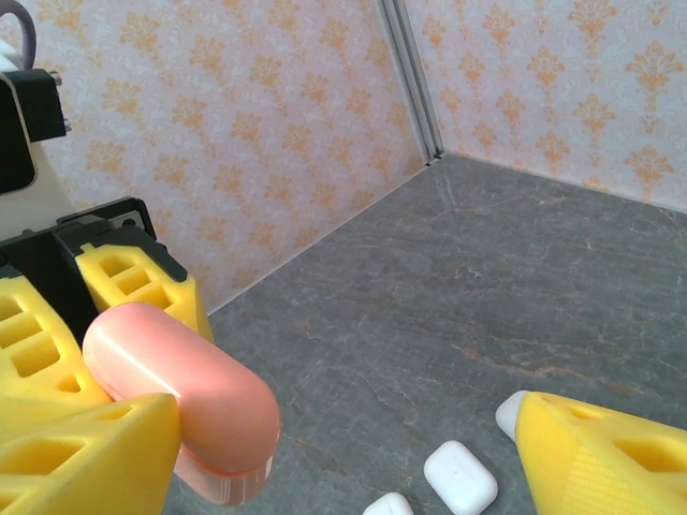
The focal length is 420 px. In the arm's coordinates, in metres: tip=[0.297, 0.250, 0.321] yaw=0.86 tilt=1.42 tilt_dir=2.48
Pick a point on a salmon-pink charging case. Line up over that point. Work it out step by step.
Salmon-pink charging case: at (140, 351)
Where the gripper would land: below the image
Error right in the image ≈ -0.046 m
Error up in the image ≈ 0.013 m
Image right, in the arm's axes = (cos(yaw), sin(yaw)) = (cos(0.86), sin(0.86)) = (0.652, 0.758)
Image up, in the arm's axes = (-sin(yaw), cos(yaw)) = (-0.758, 0.652)
Move = error right * image right + error up * image up = -0.046 * (0.652, 0.758) + 0.013 * (-0.758, 0.652) = (-0.040, -0.026) m
Goal = tip + move = (0.297, 0.250) + (-0.040, -0.026) = (0.257, 0.224) m
Length of the move = sqrt((-0.040)^2 + (-0.026)^2) = 0.048 m
Lined up already (within 0.02 m)? 0.048 >= 0.02, so no
